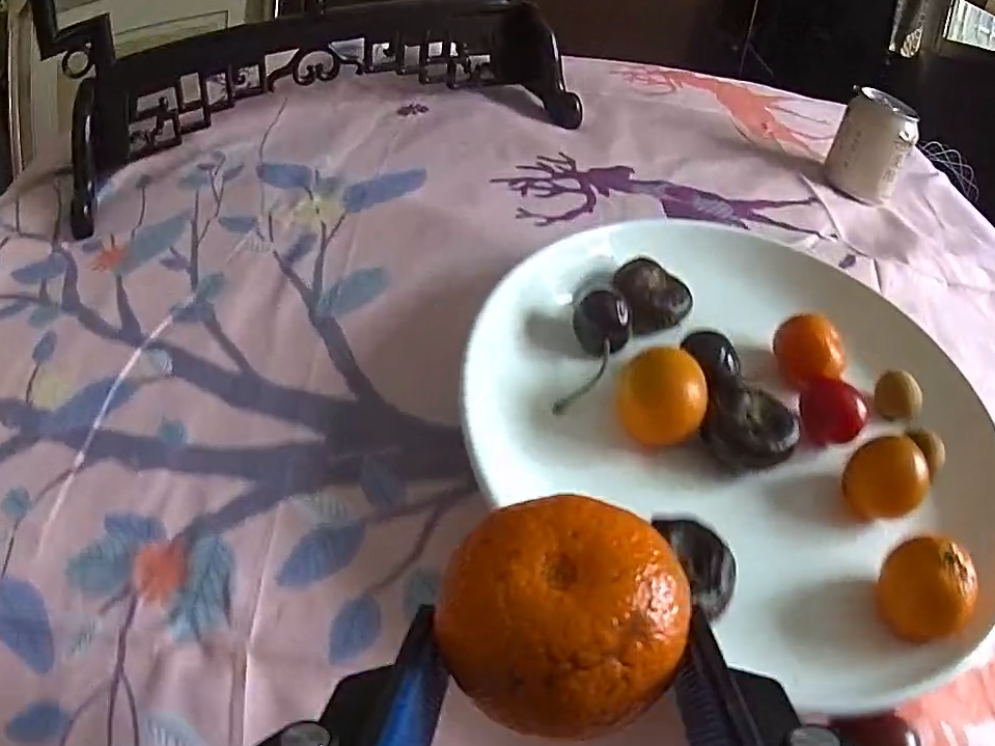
Input: Could you check which is nearer to the camera, the white plate at 802,620 or the cherry tomato at 830,410? Answer in JSON.
Output: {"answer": "white plate"}
Input: Looking at the mandarin at 565,597, how wide is it? Measure in cm. Answer in JSON.
Output: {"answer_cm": 4}
Input: Okay, the mandarin at 565,597 versus the dark carved stand at 139,105: which one's closer to the camera? Answer in JSON.
Output: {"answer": "mandarin"}
